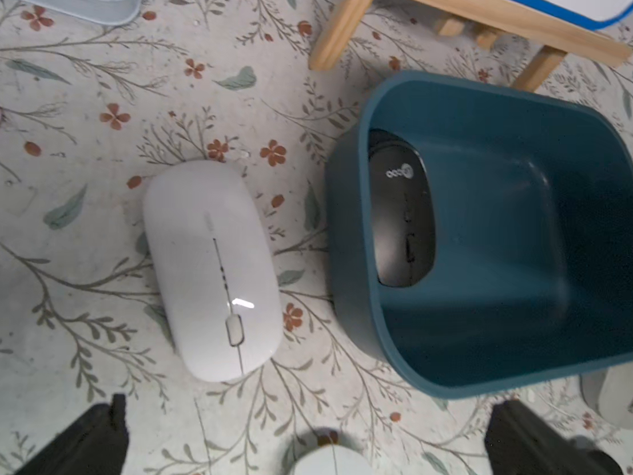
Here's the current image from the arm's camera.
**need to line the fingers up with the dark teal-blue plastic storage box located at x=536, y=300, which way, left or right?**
right

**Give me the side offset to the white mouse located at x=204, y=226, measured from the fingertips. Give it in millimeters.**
left 48 millimetres

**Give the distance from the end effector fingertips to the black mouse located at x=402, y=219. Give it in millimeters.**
162 millimetres

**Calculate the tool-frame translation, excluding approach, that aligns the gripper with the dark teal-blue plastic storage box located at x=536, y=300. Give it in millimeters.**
right 189 millimetres and down 116 millimetres

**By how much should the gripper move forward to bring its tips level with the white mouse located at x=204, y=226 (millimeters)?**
103 millimetres

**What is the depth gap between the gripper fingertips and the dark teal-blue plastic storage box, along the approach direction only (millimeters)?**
180 millimetres

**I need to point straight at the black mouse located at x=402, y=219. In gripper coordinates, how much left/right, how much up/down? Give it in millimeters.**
right 63 millimetres and down 28 millimetres

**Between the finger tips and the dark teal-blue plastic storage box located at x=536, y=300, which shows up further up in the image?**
the dark teal-blue plastic storage box located at x=536, y=300

